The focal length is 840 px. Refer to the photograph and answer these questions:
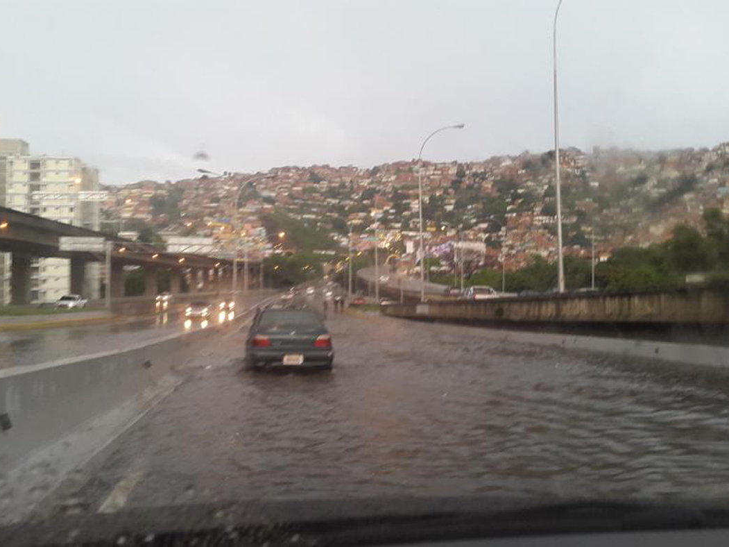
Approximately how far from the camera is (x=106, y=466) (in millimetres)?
8126

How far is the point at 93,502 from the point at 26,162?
64065 millimetres

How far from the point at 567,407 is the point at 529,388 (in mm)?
2596

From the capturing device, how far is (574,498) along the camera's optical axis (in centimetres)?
445

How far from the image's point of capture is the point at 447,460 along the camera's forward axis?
27.3 ft

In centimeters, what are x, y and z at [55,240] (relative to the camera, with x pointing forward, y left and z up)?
(5895, 2168, 231)

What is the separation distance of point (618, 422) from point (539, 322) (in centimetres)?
1963

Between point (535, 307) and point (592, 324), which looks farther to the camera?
point (535, 307)

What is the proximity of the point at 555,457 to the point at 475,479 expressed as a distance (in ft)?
5.14

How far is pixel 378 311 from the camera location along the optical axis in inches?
2697

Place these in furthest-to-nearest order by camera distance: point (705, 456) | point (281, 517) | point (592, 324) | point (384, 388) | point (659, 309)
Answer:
point (592, 324), point (659, 309), point (384, 388), point (705, 456), point (281, 517)

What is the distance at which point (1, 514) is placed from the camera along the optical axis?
617cm

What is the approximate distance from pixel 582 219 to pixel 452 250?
3680 cm

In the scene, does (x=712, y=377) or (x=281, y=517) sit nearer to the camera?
(x=281, y=517)

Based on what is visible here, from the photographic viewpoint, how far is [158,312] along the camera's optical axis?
60600 mm

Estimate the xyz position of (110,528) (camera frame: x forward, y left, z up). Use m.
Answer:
(3.86, 1.17, -1.17)

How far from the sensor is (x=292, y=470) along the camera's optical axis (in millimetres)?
7930

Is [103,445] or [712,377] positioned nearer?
[103,445]

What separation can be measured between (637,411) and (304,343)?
25.1ft

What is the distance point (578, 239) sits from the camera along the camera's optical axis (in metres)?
31.8

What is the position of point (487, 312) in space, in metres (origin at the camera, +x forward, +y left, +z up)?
(36.94, -5.41, -1.73)

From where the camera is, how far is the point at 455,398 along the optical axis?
13.7m

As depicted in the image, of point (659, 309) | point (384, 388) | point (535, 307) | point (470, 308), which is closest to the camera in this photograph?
point (384, 388)
